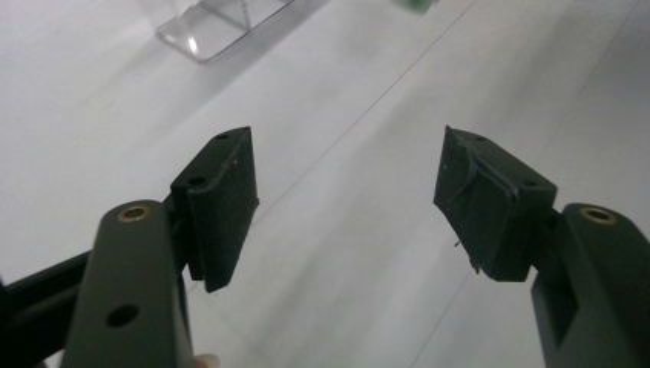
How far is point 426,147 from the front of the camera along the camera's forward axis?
18.2 cm

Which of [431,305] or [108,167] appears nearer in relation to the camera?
[431,305]

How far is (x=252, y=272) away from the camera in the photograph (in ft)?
0.503

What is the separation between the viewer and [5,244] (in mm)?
163

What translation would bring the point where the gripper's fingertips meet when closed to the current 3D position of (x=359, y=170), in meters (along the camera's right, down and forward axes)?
(0.013, -0.002, 0.069)

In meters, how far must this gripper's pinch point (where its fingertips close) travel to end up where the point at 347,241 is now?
0.061

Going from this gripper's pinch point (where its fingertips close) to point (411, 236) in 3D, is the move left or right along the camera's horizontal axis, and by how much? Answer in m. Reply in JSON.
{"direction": "right", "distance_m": 0.036}

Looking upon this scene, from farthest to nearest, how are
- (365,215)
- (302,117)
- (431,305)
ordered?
(302,117)
(365,215)
(431,305)

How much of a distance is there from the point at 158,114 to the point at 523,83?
0.224 metres

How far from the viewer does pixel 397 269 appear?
5.96 inches

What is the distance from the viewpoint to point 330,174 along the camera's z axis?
0.579ft

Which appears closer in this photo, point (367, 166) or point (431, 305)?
point (431, 305)

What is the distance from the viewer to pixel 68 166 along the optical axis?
18.4cm

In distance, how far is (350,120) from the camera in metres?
0.193

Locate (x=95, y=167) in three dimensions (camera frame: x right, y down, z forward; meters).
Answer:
(-0.127, -0.009, 0.184)

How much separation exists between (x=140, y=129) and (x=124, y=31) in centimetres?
9.7

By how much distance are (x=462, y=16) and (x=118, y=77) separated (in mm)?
239

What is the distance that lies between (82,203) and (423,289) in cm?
17.7

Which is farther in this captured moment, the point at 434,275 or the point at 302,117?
the point at 302,117

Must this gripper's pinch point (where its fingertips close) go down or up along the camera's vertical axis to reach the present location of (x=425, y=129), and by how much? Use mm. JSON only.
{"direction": "up", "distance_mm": 26}

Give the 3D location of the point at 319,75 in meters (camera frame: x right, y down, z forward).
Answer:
(-0.004, -0.069, 0.211)

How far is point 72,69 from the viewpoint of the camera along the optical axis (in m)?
0.222

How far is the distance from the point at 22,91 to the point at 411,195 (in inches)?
9.93

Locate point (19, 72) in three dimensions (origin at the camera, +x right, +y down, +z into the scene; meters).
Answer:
(-0.206, -0.075, 0.222)

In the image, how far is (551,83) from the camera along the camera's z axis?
0.203 m

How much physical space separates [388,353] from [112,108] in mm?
207

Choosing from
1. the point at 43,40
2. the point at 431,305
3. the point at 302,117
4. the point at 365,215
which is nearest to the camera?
the point at 431,305
